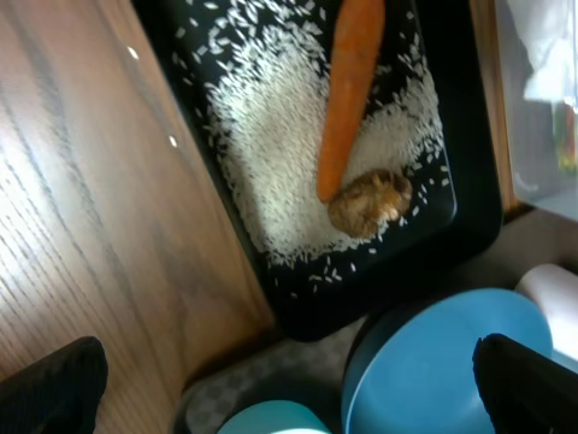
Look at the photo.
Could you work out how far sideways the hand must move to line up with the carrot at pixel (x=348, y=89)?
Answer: right: 35 mm
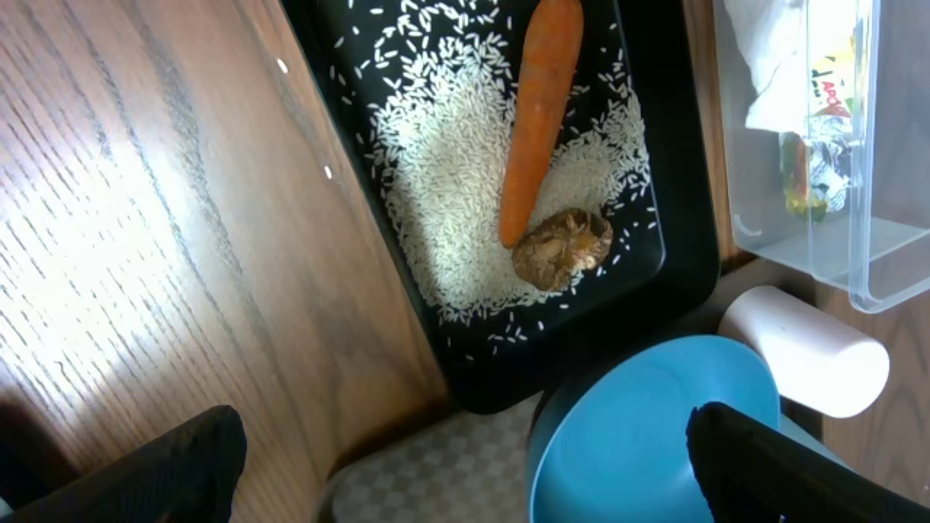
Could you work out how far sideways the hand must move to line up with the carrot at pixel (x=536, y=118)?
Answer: right: 36 mm
